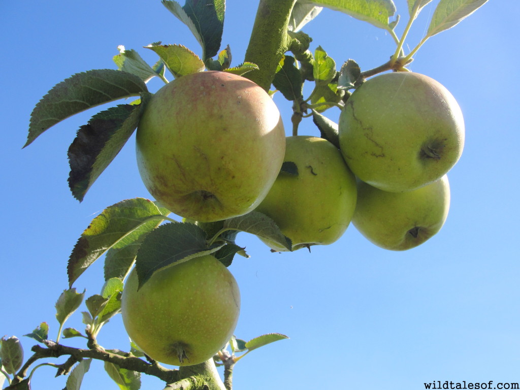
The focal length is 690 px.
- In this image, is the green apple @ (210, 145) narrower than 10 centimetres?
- yes
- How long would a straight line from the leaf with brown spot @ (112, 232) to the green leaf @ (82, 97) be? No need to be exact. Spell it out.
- nine centimetres
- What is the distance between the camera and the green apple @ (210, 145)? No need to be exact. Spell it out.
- thirty-two centimetres
